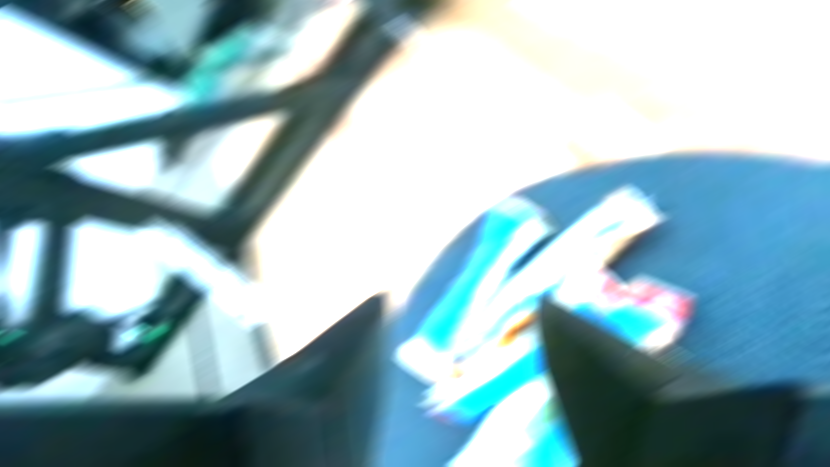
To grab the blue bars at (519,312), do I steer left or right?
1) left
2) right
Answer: 2
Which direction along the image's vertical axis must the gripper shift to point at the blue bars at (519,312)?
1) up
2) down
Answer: 2
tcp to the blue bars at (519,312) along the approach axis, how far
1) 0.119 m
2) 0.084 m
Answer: 1
